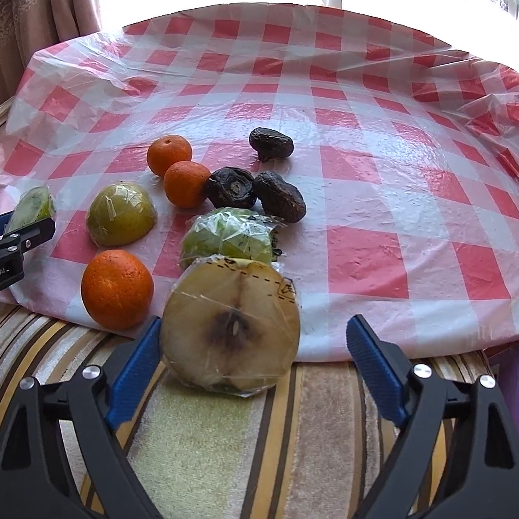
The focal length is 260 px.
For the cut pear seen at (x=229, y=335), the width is 6.0 centimeters.
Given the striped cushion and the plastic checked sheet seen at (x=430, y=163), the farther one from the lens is the plastic checked sheet.
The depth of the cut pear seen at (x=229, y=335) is 10.3 centimeters.
